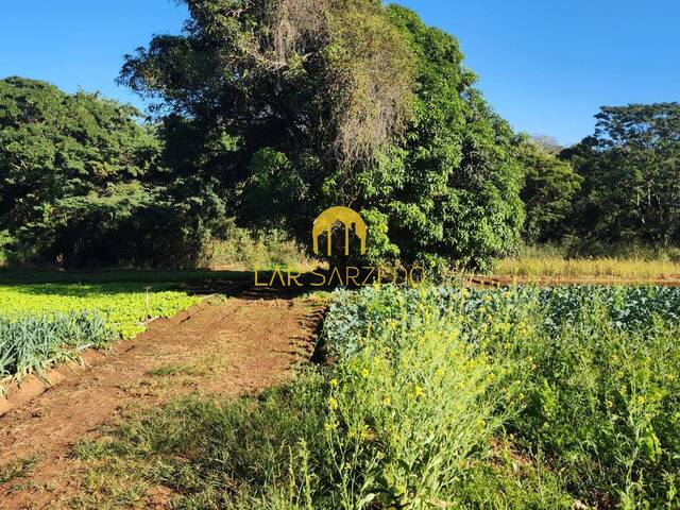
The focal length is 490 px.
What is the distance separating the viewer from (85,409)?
443cm

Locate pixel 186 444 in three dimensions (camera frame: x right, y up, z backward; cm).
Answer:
(-107, -132, -342)

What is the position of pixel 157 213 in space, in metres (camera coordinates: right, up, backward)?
(-6.90, 1.59, -18.61)

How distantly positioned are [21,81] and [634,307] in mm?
25517

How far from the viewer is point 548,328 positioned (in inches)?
228

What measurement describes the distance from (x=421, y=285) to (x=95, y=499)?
481cm

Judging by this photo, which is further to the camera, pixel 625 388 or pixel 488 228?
pixel 488 228

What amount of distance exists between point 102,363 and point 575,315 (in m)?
5.82

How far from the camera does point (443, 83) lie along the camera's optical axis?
1102 cm

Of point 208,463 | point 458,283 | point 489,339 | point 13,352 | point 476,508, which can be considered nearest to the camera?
point 476,508

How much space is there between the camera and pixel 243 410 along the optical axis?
12.6 feet

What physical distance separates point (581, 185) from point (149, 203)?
64.8 ft

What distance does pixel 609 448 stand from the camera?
9.73ft

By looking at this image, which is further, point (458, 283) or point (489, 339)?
point (458, 283)

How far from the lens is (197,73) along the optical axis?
10.1 meters

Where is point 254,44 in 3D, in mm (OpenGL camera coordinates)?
(-1732, 4272, -9953)

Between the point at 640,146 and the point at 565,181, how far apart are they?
206 inches

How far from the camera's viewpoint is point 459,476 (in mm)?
2859

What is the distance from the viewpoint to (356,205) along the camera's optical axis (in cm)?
1073

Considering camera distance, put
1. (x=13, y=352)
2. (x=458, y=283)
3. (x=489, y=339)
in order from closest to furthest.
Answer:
(x=489, y=339) < (x=13, y=352) < (x=458, y=283)

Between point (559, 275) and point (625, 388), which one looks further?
point (559, 275)

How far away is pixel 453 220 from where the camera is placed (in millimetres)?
10445

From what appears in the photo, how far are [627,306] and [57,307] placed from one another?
8.75 meters
